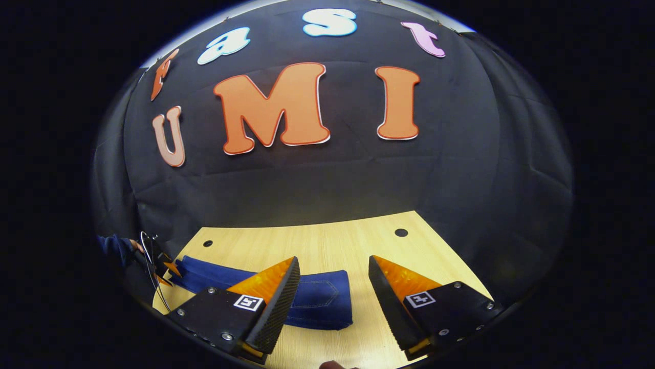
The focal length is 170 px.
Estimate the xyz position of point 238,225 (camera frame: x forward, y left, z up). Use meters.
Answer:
(0.634, 0.398, -0.184)

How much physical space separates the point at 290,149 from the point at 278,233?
0.38 metres

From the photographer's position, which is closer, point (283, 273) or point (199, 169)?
point (283, 273)

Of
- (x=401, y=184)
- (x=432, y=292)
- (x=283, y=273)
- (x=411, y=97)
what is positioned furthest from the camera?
(x=401, y=184)

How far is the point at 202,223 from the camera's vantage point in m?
0.60

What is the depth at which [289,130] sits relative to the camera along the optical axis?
0.48 metres

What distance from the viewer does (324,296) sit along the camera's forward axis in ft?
1.07

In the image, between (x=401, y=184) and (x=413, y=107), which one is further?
(x=401, y=184)

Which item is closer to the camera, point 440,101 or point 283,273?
point 283,273

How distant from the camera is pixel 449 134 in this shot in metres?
0.51

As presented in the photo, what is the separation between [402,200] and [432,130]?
352 millimetres

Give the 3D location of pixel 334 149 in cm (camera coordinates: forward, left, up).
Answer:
(52.3, -1.9, 14.5)

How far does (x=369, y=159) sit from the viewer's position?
55.1 centimetres

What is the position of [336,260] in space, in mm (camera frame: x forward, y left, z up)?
(470, -25, -256)

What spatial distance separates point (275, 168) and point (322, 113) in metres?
0.26

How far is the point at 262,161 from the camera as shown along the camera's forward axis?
51.5cm

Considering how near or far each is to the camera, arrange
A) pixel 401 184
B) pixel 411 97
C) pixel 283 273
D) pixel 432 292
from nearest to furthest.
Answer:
pixel 432 292, pixel 283 273, pixel 411 97, pixel 401 184

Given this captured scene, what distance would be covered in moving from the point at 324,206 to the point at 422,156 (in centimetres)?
44.9

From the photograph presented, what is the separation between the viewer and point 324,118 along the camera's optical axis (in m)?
0.47

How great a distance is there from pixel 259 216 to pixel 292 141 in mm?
362

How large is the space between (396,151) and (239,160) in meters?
0.56

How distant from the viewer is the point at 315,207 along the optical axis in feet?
2.06

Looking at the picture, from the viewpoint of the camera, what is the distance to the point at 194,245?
19.87 inches
